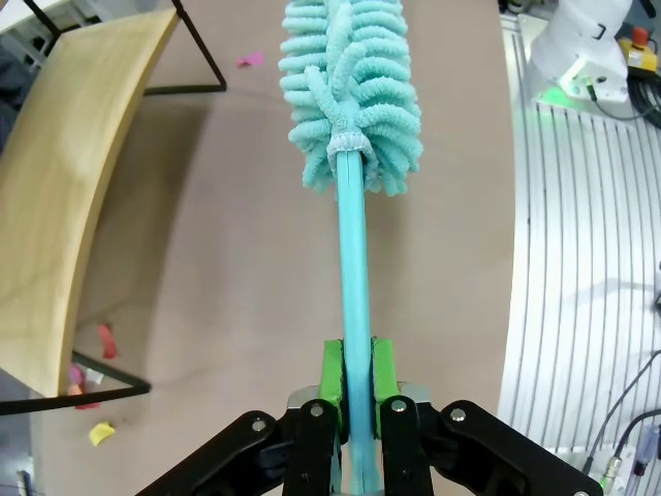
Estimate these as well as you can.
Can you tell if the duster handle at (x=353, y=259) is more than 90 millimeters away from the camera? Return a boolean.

true

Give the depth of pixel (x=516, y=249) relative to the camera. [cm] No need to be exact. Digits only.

53

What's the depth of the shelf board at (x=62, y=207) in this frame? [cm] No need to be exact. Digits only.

27

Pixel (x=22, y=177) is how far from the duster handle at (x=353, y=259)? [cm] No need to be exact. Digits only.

38

